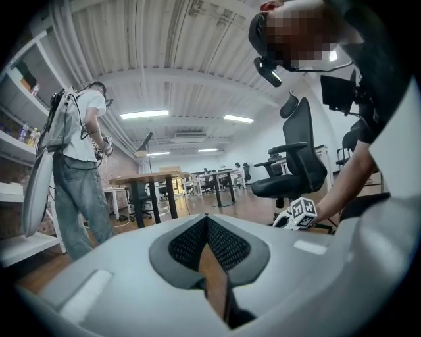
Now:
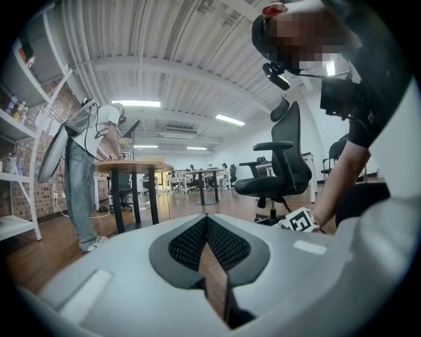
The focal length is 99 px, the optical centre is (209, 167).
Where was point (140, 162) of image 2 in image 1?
[158, 174]
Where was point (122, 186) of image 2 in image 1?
[141, 195]
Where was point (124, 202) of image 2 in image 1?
[143, 209]
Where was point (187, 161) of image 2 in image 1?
[200, 164]
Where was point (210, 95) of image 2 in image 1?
[215, 97]
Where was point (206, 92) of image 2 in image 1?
[211, 94]
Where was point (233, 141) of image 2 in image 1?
[244, 139]
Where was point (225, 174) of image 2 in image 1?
[239, 173]
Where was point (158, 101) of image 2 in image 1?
[165, 110]
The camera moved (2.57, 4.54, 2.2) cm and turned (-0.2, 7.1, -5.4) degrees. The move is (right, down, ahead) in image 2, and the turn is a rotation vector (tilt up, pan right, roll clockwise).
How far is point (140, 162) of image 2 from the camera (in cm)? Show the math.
Same point in image 1: (158, 174)
Lens distortion: too large to triangulate
Estimated depth ≈ 69.2 cm
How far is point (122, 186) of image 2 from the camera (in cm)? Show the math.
Same point in image 1: (141, 195)
Lens distortion: too large to triangulate
Estimated depth ≈ 177.8 cm
